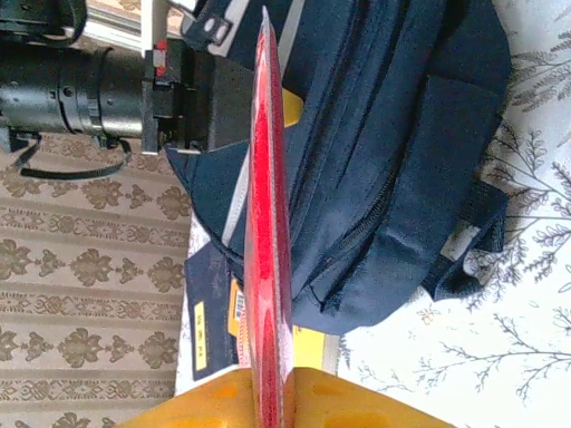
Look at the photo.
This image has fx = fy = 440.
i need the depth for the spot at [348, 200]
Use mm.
243 mm
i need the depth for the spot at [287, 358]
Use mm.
68 mm
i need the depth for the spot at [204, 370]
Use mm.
574 mm
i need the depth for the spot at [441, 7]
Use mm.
234 mm
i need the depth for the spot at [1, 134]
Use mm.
273 mm
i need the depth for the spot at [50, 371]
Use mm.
712 mm
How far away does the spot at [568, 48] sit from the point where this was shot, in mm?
218 mm
